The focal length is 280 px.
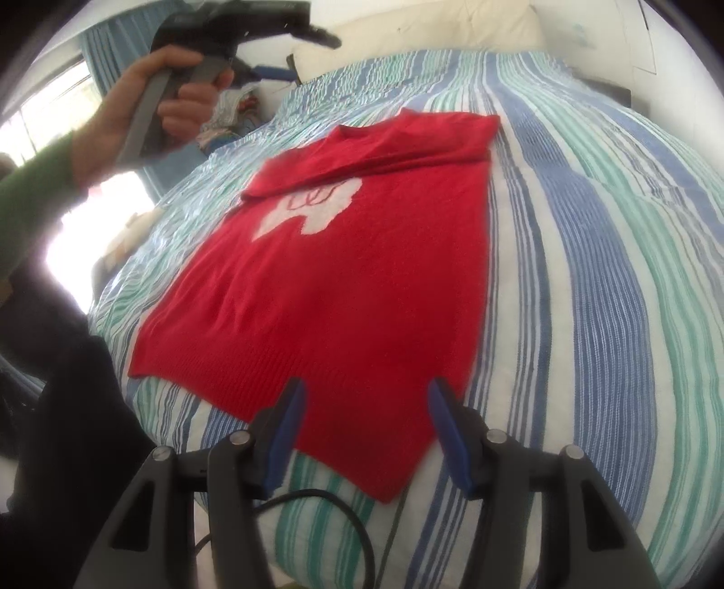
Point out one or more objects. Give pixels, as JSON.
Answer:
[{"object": "striped bed", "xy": [611, 281]}]

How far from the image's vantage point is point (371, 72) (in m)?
1.106

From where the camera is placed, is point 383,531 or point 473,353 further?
point 473,353

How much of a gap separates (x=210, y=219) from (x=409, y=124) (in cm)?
35.2

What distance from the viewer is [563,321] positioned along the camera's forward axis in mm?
116

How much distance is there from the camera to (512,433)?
9.6 cm

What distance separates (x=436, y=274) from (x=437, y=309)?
0.025 meters

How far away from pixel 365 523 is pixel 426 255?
0.495ft

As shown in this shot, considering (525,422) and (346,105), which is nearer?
(525,422)

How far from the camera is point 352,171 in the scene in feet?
0.954

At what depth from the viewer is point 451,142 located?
0.858ft

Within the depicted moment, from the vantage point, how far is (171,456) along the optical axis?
61 millimetres

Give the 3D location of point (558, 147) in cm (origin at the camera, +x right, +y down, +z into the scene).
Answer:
(22.4, -18.7, 22.0)

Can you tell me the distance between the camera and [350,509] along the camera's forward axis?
0.100m

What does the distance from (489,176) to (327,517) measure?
0.272 m

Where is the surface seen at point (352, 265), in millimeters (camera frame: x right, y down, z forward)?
(-7, -31, 184)

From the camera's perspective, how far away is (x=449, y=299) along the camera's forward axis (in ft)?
0.477

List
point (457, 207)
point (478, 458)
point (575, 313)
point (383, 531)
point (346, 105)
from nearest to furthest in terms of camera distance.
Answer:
point (478, 458) < point (383, 531) < point (575, 313) < point (457, 207) < point (346, 105)
